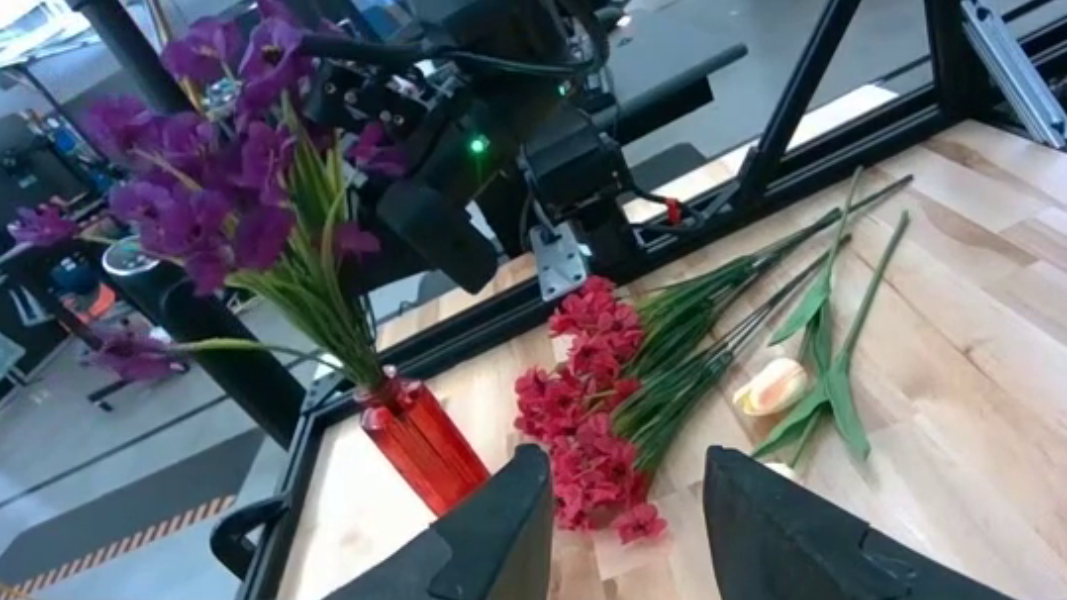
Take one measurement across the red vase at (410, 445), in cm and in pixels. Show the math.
Real span ≈ 4.7 cm
Edges: (390, 462), (447, 416)
Apparent span = sqrt((447 - 390)^2 + (462 - 416)^2) = 73 px
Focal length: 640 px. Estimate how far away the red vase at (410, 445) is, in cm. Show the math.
Distance = focal length * real span / apparent span = 640 * 4.7 / 73 = 41.2 cm
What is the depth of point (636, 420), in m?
0.459
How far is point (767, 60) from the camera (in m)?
3.077
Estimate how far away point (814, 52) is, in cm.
55.3
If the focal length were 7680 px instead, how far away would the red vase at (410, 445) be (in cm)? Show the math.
Distance = focal length * real span / apparent span = 7680 * 4.7 / 73 = 494.5 cm
